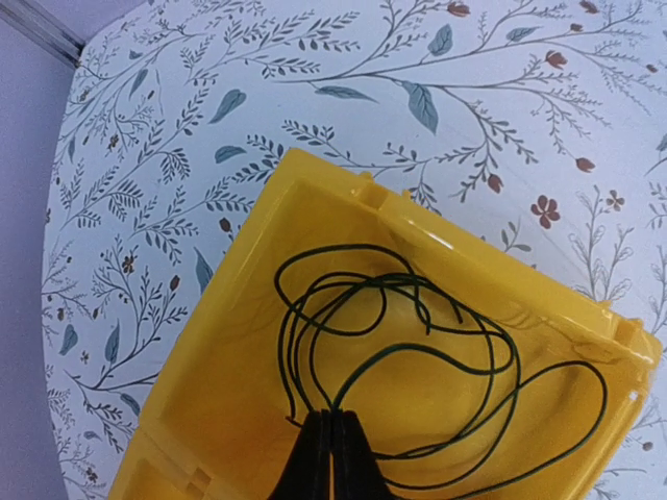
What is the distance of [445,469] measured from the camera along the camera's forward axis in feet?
0.480

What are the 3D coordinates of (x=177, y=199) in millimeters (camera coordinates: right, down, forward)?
(-102, -30, 221)

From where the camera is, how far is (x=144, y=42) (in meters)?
0.278

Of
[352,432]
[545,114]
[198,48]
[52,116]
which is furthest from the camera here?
[52,116]

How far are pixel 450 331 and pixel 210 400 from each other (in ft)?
0.367

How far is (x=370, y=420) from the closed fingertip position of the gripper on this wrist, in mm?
78

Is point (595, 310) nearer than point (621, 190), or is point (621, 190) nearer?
point (595, 310)

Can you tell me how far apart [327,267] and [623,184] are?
0.563 ft

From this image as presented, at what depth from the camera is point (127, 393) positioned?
20.5 cm

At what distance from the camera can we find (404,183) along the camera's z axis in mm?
184

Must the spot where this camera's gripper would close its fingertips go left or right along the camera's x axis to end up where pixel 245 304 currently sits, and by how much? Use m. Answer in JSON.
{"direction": "left", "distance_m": 0.030}

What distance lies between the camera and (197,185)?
0.718 ft

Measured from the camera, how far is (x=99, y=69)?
293mm

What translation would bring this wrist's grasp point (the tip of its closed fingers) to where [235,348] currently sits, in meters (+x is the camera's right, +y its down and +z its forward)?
(-0.036, -0.013, 0.034)

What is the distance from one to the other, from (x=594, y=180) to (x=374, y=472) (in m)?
0.184

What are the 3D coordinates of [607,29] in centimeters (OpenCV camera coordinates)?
(19.6, -15.2, 16.6)

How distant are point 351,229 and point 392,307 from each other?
0.212ft

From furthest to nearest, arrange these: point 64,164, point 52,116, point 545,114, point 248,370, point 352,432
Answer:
1. point 52,116
2. point 64,164
3. point 545,114
4. point 248,370
5. point 352,432

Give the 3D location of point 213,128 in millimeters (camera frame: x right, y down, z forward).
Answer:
(-80, -80, 225)

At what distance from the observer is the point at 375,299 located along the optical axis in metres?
0.172

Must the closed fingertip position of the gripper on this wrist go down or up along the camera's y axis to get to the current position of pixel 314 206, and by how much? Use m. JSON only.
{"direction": "up", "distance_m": 0.065}

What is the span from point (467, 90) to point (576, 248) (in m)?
0.108

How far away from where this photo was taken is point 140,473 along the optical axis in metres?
0.109

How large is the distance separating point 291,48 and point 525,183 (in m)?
0.177

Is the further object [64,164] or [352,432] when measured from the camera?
[64,164]

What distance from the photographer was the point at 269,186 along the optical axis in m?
0.115

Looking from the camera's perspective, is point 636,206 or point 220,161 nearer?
point 636,206
